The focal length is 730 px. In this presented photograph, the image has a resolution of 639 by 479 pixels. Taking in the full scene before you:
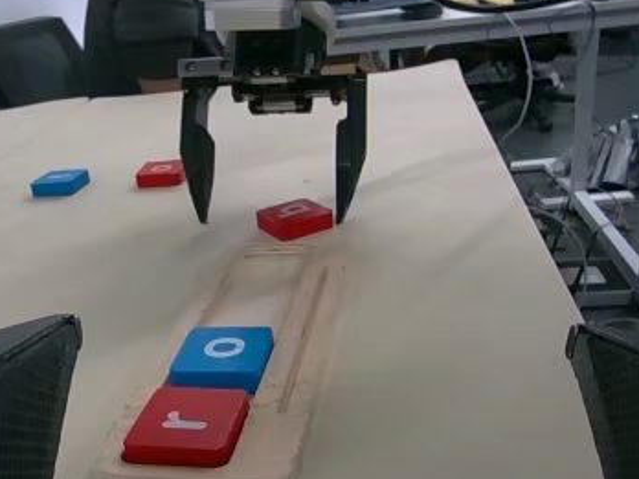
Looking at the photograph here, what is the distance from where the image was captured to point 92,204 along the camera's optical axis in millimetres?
439

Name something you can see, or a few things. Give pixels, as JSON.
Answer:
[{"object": "black chair", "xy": [26, 55]}]

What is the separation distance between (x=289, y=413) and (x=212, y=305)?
3.51 inches

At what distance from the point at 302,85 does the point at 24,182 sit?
0.24 metres

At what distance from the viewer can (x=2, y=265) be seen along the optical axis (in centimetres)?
36.0

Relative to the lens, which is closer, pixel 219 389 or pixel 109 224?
pixel 219 389

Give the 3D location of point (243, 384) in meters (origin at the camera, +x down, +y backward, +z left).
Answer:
(0.046, -0.227, 0.024)

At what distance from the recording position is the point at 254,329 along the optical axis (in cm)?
25.4

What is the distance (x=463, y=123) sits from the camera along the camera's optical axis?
518mm

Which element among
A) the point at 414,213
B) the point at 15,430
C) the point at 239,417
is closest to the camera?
the point at 15,430

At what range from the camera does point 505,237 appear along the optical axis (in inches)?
13.17

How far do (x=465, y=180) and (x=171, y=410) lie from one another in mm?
248

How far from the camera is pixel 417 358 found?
24.4 cm

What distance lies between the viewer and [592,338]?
0.320 ft

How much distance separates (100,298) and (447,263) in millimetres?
151

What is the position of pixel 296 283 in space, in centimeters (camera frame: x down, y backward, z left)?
(1.9, -30.0, 1.0)

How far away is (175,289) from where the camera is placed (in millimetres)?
313
